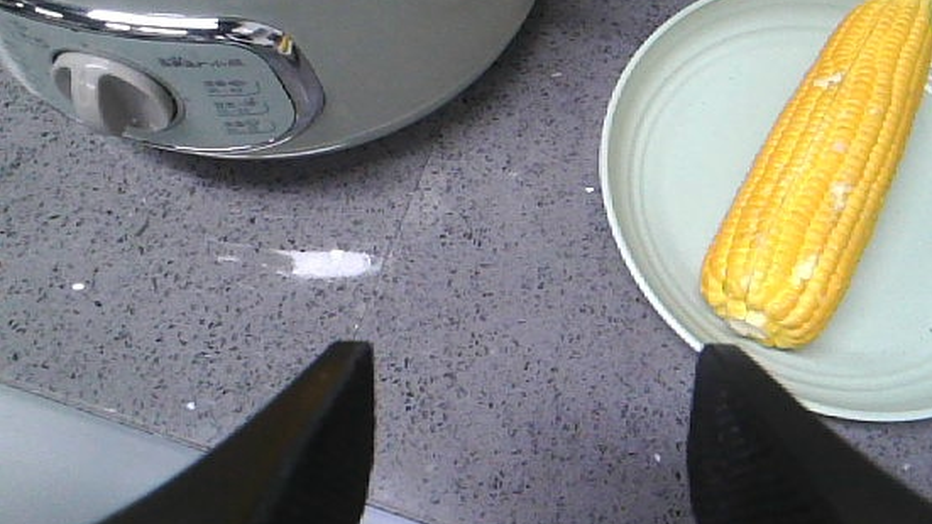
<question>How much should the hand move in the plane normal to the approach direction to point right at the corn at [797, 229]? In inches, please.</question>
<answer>right: 4 in, then down: 2 in</answer>
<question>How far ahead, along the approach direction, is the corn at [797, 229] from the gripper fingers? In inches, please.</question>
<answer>7 in</answer>
